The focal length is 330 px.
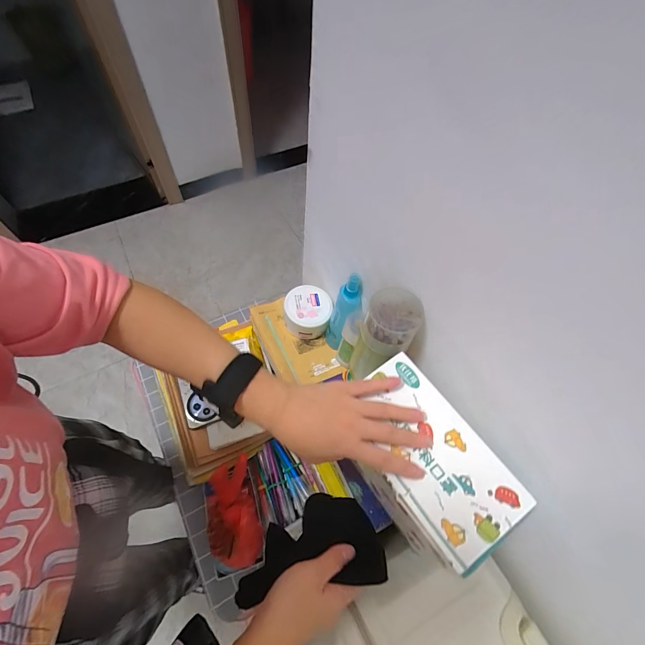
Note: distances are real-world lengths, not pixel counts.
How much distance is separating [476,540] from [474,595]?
0.488 ft

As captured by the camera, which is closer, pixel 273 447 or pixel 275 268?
pixel 273 447

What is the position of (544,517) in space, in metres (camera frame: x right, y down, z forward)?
(0.305, 0.268, 0.483)

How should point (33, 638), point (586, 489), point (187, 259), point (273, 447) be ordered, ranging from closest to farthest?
point (33, 638), point (586, 489), point (273, 447), point (187, 259)

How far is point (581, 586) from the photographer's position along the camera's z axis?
0.434m

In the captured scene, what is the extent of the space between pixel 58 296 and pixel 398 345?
332mm

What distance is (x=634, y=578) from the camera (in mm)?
424

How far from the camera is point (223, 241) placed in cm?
159.9

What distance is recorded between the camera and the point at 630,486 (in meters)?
0.463

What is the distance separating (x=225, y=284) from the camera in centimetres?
160.6

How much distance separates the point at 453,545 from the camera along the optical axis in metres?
0.310

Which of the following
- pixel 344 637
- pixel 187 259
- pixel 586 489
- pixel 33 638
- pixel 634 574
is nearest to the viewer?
pixel 33 638

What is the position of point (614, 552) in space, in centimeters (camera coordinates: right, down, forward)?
(36.2, 28.6, 44.1)

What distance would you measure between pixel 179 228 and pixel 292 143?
2.710 ft

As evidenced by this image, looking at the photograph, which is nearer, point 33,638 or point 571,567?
point 33,638

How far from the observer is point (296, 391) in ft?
1.098

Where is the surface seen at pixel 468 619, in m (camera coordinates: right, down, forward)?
(0.160, 0.329, 0.388)

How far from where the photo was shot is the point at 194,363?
0.313 m

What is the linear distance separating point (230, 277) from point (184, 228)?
1.161 feet

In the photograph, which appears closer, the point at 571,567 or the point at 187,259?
the point at 571,567

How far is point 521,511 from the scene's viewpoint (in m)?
0.317

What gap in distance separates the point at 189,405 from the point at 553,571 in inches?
24.08

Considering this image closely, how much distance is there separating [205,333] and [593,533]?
0.552m
